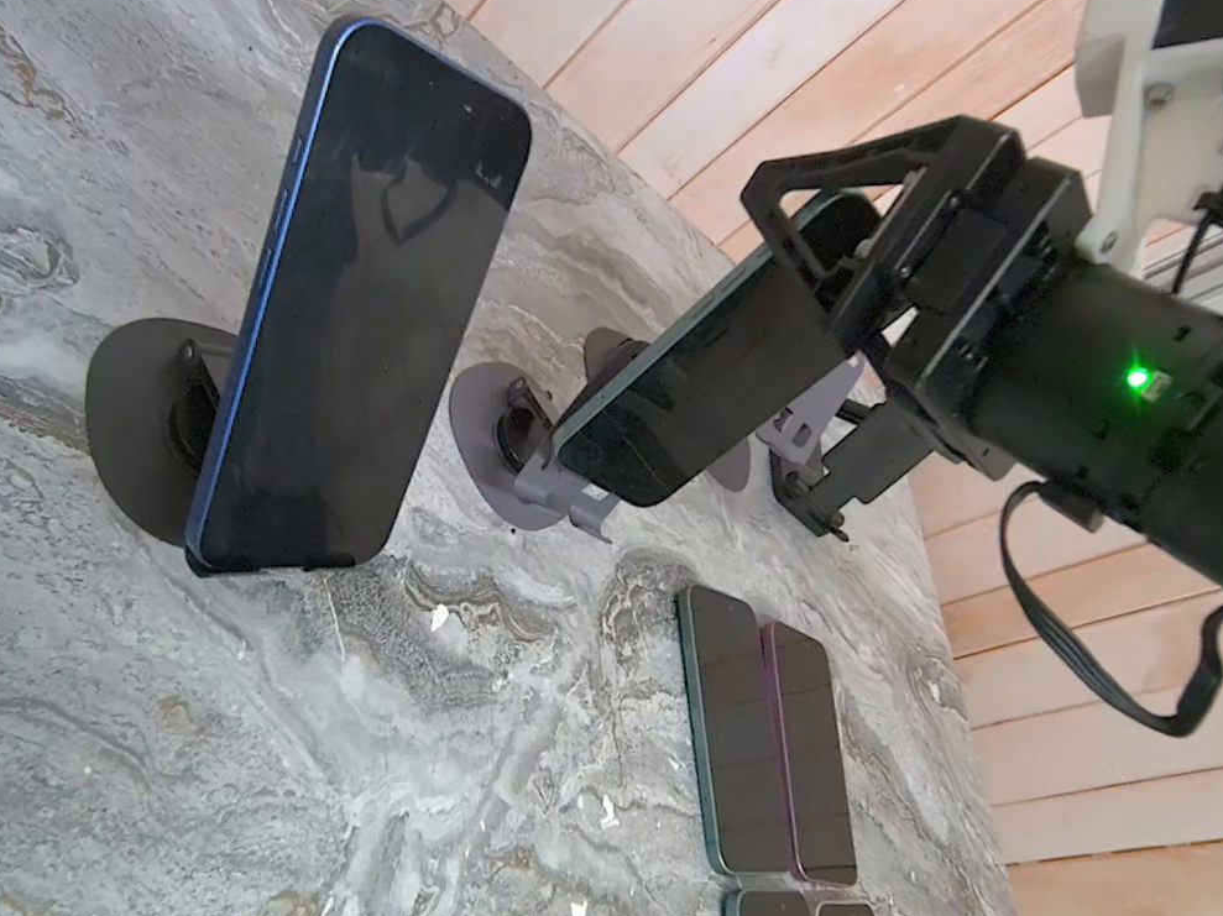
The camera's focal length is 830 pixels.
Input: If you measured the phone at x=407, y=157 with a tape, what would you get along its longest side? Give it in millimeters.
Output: 142 mm.
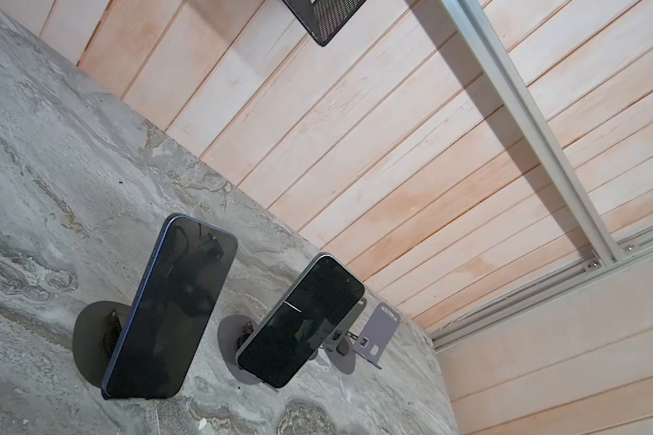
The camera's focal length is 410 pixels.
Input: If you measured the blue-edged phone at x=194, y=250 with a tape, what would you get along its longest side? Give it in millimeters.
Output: 140 mm.
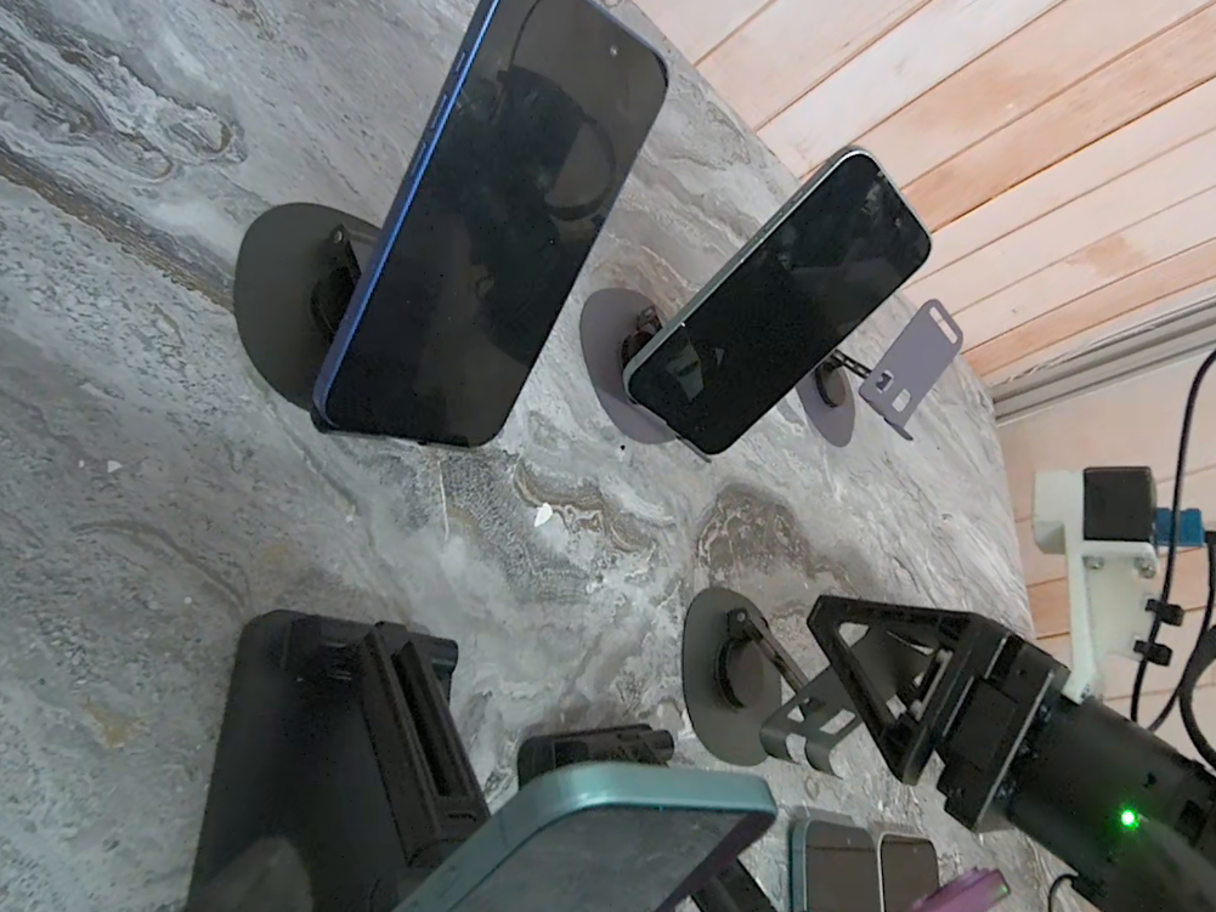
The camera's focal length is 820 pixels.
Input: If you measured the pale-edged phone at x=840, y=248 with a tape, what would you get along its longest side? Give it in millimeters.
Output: 139 mm.
